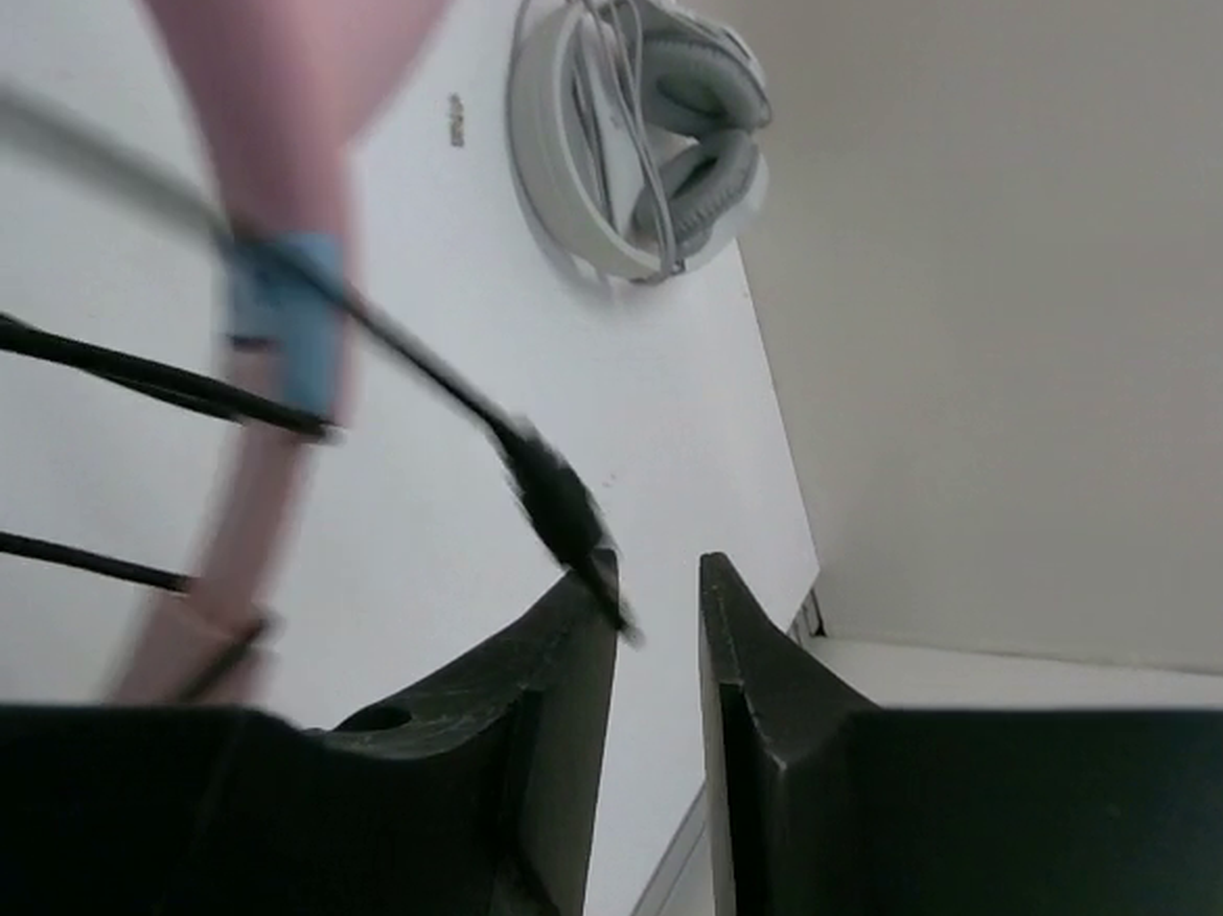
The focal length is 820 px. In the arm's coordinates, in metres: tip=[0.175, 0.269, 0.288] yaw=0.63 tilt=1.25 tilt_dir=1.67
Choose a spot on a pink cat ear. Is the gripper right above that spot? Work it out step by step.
Pink cat ear: pixel (373, 17)
Spot straight below the gripper: (50, 548)
Error right in the picture ≈ -0.058 m (as if seen from straight overhead; perspective puts the point's pixel right of the landing spot)
Error up in the picture ≈ 0.075 m
Picture right, in the arm's axes = (cos(yaw), sin(yaw)) = (cos(0.63), sin(0.63)) = (0.808, 0.589)
Picture up, in the arm's axes = (-sin(yaw), cos(yaw)) = (-0.589, 0.808)
Move = error right × picture right + error up × picture up = -0.058 × (0.808, 0.589) + 0.075 × (-0.589, 0.808) = (-0.091, 0.026) m
Target = tip + move = (0.175, 0.269) + (-0.091, 0.026) = (0.084, 0.295) m
Length of the move = √((-0.091)² + 0.026²) = 0.095 m
Lined up (within 0.02 m)? 0.095 ≥ 0.02, so no
